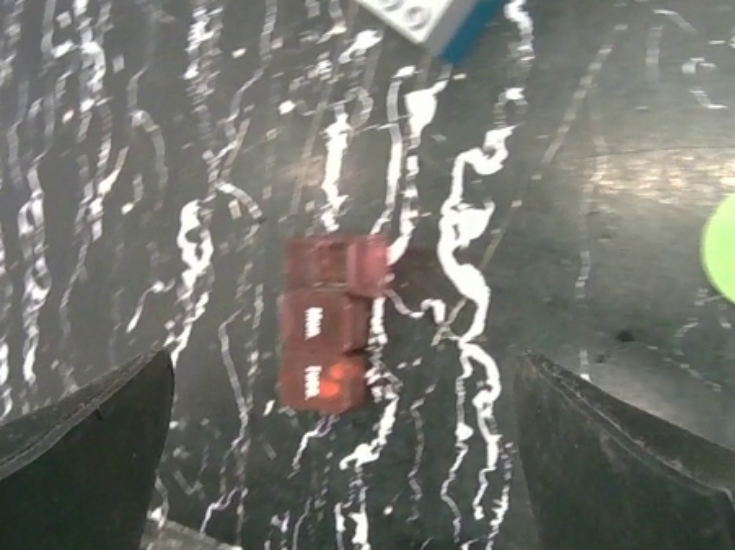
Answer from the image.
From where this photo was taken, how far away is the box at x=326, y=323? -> ~31.0 cm
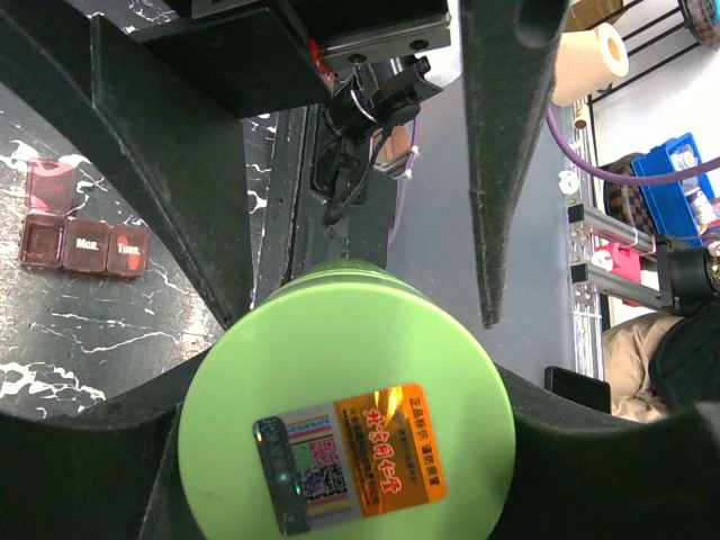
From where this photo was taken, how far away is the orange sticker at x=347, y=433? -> ~6.3 cm
